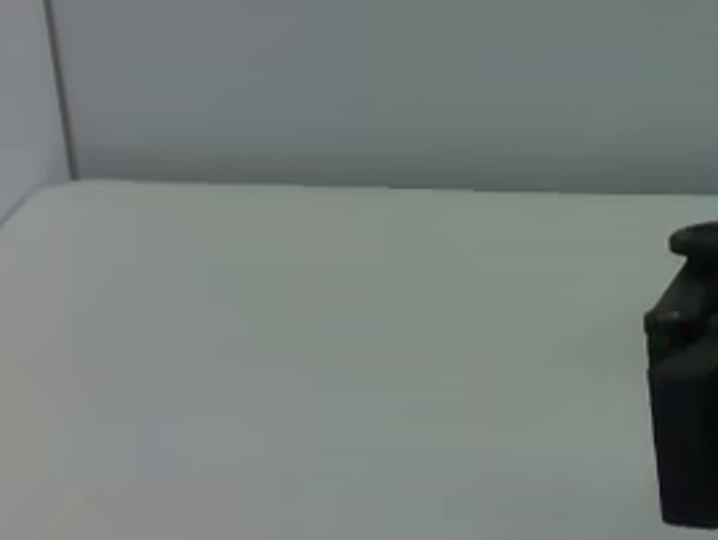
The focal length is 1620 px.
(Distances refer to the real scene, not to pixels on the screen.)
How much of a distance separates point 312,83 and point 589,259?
16.9 centimetres

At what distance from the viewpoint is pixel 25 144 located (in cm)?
78.7

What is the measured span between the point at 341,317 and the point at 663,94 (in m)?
0.206

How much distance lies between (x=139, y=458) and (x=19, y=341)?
0.110 m

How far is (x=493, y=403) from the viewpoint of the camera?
608 mm

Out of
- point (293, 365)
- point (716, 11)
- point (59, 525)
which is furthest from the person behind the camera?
point (716, 11)

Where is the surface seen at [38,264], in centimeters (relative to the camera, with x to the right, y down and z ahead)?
(-14.2, -0.2, 73.2)

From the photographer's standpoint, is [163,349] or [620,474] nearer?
[620,474]

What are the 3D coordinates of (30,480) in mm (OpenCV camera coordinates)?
(-114, 73, 574)

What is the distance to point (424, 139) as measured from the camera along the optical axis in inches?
31.37

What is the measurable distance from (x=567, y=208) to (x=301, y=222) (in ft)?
0.416

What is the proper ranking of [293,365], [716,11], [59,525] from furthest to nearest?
[716,11]
[293,365]
[59,525]

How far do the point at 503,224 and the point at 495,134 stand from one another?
5.6 cm

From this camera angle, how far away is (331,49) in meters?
0.783

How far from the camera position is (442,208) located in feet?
2.539

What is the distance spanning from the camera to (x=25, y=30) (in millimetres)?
778

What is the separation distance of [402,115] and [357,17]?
2.11 inches

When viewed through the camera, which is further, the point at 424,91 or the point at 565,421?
the point at 424,91

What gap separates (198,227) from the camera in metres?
0.763

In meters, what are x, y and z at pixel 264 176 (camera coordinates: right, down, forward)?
(-0.047, -0.047, 0.820)

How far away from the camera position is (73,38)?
0.802 meters

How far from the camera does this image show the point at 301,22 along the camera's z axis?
779mm
